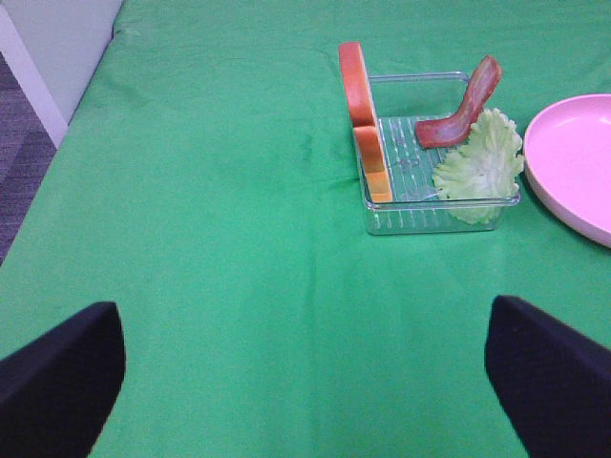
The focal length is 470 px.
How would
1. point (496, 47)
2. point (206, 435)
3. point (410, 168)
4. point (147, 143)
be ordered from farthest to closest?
1. point (496, 47)
2. point (147, 143)
3. point (410, 168)
4. point (206, 435)

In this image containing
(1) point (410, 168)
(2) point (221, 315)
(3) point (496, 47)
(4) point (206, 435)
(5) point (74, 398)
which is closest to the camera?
(5) point (74, 398)

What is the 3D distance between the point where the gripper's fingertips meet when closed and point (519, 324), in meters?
0.051

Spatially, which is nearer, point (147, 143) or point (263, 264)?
point (263, 264)

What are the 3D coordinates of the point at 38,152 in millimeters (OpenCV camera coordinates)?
(-765, -162, 1374)

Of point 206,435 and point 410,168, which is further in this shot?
point 410,168

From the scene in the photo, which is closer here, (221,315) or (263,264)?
(221,315)

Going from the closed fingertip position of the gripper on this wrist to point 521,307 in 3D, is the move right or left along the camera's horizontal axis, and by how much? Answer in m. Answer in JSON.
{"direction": "right", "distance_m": 0.050}

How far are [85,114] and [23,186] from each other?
882mm

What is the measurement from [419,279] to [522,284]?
0.086 m

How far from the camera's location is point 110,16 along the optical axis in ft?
2.256

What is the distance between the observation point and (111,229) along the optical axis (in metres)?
0.454

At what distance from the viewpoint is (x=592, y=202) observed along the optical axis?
0.451 metres

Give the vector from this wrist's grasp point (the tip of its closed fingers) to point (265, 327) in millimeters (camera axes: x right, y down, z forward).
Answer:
(-30, 66, 262)

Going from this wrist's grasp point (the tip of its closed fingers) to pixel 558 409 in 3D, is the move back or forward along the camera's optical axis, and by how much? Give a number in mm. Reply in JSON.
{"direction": "back", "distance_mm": 28}

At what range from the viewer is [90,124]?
21.95 inches

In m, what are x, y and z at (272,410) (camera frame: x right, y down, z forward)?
(-0.022, 0.146, 0.342)

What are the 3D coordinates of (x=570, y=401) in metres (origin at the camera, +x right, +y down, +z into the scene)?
(0.050, 0.036, 0.089)

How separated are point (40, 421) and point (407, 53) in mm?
633

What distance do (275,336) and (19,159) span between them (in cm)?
128.7

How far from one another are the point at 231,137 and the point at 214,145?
22 millimetres

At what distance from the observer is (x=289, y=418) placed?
338mm

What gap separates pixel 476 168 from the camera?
18.64 inches

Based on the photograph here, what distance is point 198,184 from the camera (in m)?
0.490

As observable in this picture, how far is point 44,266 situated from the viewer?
0.428 m

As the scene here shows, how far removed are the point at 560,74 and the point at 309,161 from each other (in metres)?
0.349

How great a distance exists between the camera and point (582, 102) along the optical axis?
0.514 m
